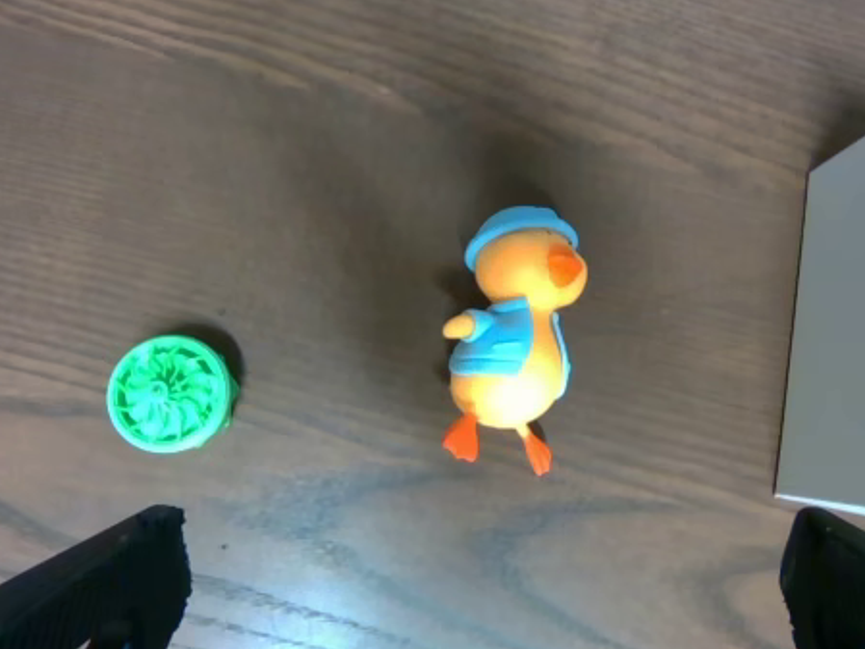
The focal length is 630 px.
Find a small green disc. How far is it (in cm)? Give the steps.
Pixel: (170, 384)
Edges: (113, 423), (225, 367)
Size in the image = √((225 − 113)² + (423 − 367)²) = 125 px
True size ≈ 5.3 cm
Distance = focal length × true size / size in the image = 630 × 5.3 / 125 = 26.7 cm
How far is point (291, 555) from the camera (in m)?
0.292
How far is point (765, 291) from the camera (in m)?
0.346
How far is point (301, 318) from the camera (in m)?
0.313
